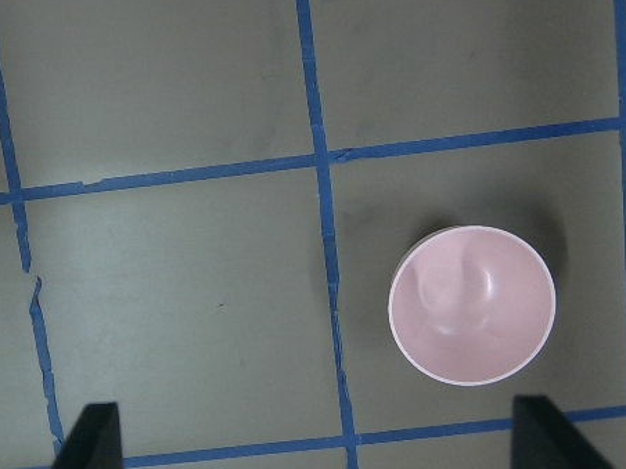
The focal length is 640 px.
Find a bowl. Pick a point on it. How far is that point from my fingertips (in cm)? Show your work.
Where the fingertips would meet: at (312, 414), depth ≈ 16.0 cm
Bowl: at (472, 299), depth ≈ 51.7 cm
Ahead = object depth - fingertip depth = 51.7 - 16.0 = 35.7 cm
Right of the fingertips ≈ 15.6 cm
Down from the fingertips ≈ 3.6 cm
Distance = sqrt(ahead^2 + right^2 + down^2) = sqrt(35.7^2 + 15.6^2 + 3.6^2) = 39.1 cm
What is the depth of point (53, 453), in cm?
54.3
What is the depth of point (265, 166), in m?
0.507
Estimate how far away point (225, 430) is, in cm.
53.8
